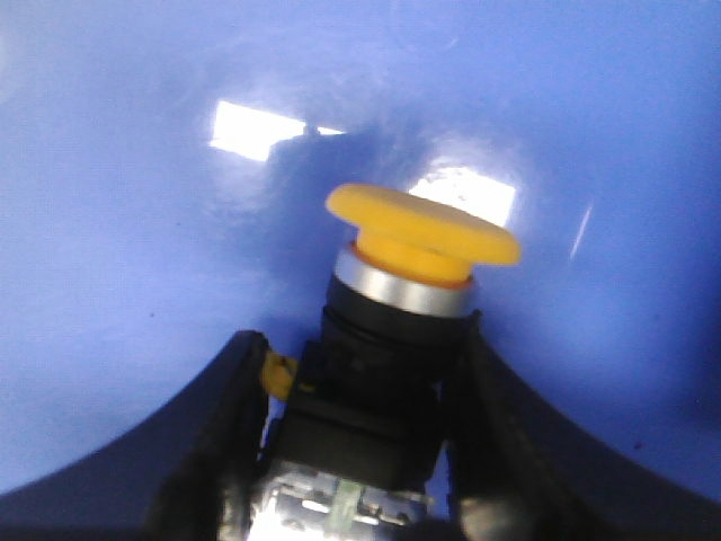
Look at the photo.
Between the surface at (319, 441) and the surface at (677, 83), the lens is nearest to the surface at (319, 441).
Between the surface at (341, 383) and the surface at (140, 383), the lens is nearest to the surface at (341, 383).
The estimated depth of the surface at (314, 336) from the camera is 13 centimeters.
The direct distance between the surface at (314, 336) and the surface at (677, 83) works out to 10 centimeters.
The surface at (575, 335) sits 13 centimeters from the camera.
